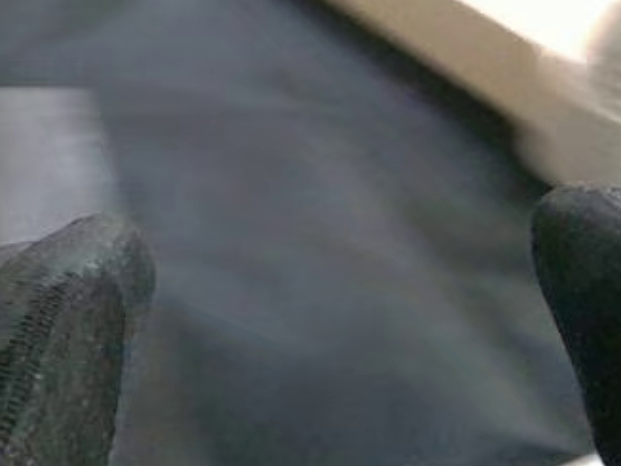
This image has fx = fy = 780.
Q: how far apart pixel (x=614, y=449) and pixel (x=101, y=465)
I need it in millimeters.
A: About 53 mm.
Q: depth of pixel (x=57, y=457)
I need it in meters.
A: About 0.071 m.
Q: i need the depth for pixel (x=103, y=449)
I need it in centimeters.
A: About 8.4 cm.
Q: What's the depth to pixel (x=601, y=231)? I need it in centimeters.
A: About 8.7 cm.
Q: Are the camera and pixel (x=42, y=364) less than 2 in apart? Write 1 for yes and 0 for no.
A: 0
